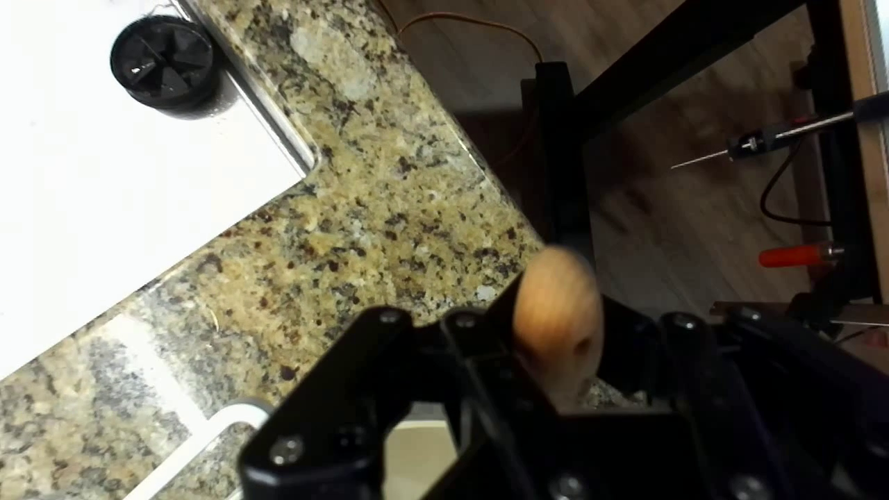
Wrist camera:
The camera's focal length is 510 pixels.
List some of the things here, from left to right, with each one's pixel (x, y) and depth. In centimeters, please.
white sink: [103, 192], 45.7 cm
black sink strainer: [165, 62], 44.3 cm
black metal frame: [698, 33], 66.0 cm
screwdriver: [778, 136], 45.3 cm
red handled tool: [822, 253], 49.8 cm

